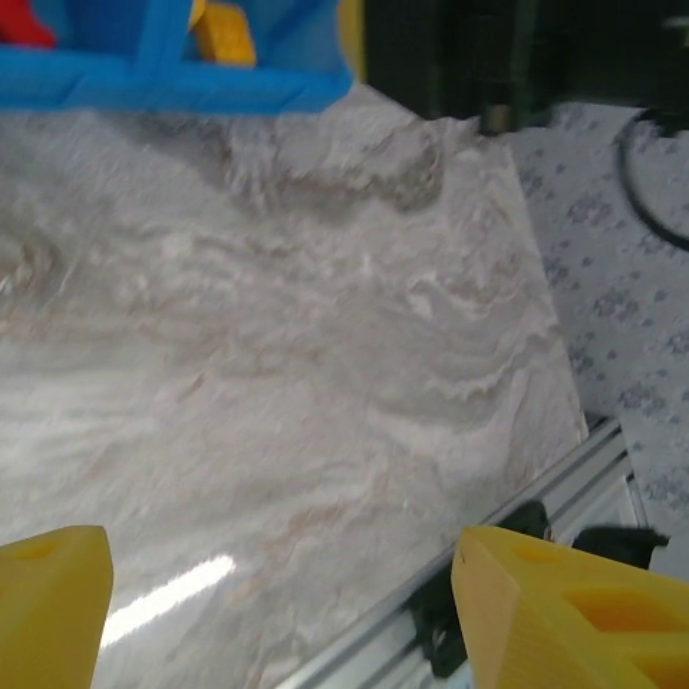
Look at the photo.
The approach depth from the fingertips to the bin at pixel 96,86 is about 9.8 in.
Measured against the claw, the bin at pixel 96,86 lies left.
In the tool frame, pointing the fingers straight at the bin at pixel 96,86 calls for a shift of 3.8 in to the left and 2.7 in up.
